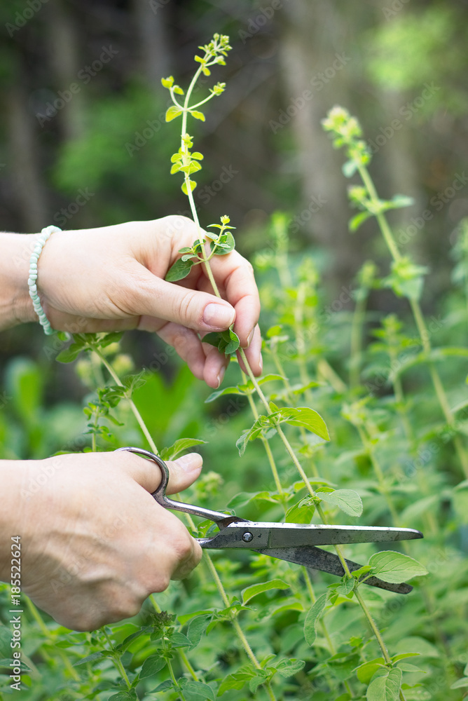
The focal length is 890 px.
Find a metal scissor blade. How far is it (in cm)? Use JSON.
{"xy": [299, 534], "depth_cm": 49.4}
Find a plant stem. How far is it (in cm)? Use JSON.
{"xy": [318, 508], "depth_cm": 49.9}
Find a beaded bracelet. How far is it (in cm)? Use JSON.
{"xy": [34, 278], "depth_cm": 56.5}
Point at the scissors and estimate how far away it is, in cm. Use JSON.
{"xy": [284, 535], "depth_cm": 49.5}
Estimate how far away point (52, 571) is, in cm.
45.9
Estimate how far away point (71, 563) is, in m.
0.46
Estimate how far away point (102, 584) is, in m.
0.46
